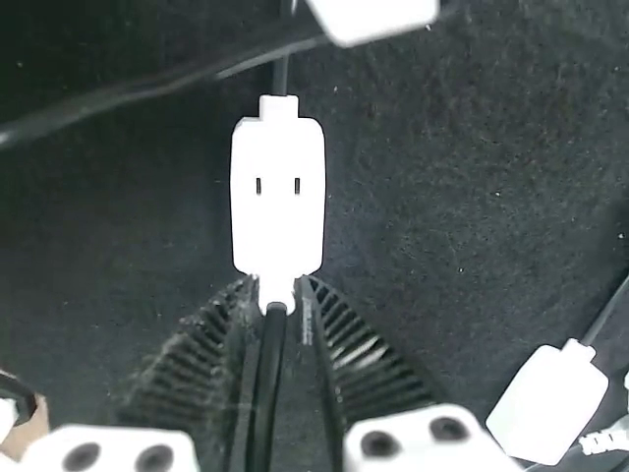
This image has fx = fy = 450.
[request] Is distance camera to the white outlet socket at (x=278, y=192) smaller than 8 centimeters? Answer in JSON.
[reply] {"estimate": false}
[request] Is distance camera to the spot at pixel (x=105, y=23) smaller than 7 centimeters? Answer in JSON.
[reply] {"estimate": false}
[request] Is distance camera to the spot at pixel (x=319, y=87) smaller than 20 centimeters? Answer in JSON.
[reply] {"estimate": true}
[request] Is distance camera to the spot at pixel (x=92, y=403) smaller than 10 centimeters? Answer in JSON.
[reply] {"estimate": false}
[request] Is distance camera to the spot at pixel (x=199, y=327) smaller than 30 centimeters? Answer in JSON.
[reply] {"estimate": true}
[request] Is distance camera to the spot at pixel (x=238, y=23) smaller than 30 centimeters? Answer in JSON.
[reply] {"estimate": true}
